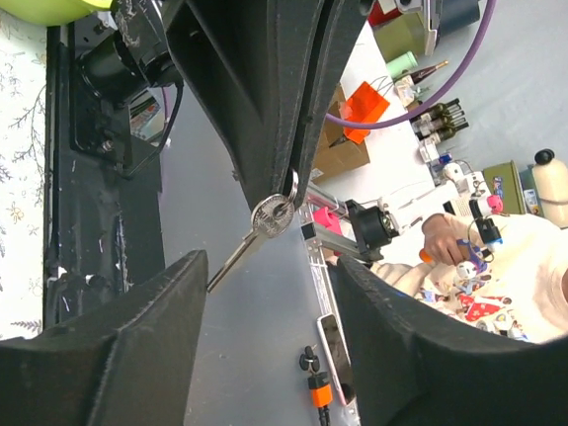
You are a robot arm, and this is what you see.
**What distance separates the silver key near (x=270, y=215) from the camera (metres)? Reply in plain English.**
About 0.14 m.

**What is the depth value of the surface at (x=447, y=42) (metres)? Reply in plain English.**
2.47 m, roughly.

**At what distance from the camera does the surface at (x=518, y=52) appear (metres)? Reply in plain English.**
I'd say 2.29 m.

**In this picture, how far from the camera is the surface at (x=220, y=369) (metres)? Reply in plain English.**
Depth: 0.44 m.

